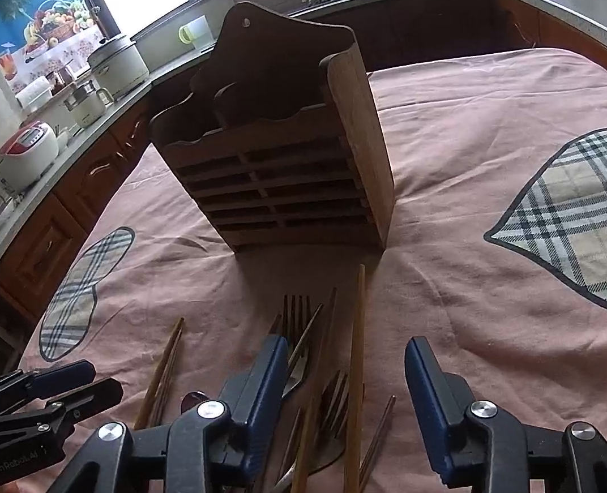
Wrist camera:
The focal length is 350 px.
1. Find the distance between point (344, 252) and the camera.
Estimated at 256 mm.
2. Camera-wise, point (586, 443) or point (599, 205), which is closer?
Point (586, 443) is nearer.
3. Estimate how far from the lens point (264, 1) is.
Roughly 1452 mm.
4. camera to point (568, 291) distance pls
Somewhere near 159 mm.
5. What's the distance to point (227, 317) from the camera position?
Depth: 257 mm.
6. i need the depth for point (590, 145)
Depth: 219 mm.
